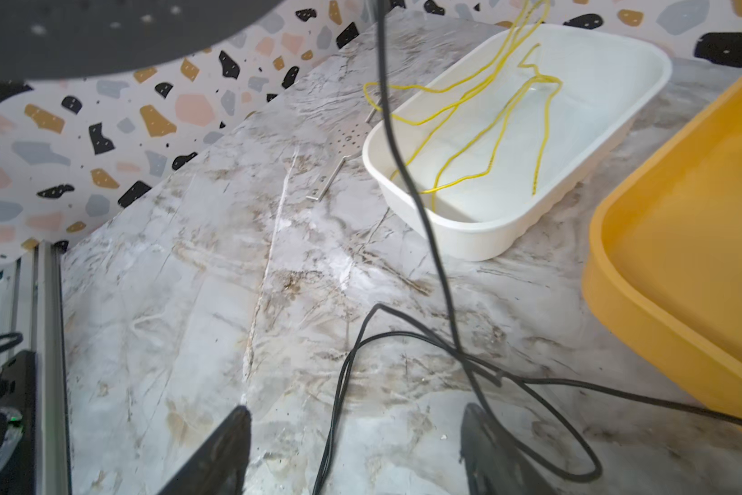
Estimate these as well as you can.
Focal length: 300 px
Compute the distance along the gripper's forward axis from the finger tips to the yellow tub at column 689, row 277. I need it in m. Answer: 0.116 m forward.
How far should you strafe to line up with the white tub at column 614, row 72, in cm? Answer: 24.2 cm right to line up with the white tub at column 614, row 72.
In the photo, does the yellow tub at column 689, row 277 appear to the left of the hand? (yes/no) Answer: no
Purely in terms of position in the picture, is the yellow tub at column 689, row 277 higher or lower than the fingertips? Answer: In the picture, the yellow tub at column 689, row 277 appears higher than the fingertips.
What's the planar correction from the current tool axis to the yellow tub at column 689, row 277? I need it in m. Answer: To line the gripper up with the yellow tub at column 689, row 277 in its own frame, it should move 0.235 m right and 0.025 m down.
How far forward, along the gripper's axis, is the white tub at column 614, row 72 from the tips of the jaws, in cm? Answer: Something like 25.4 cm.
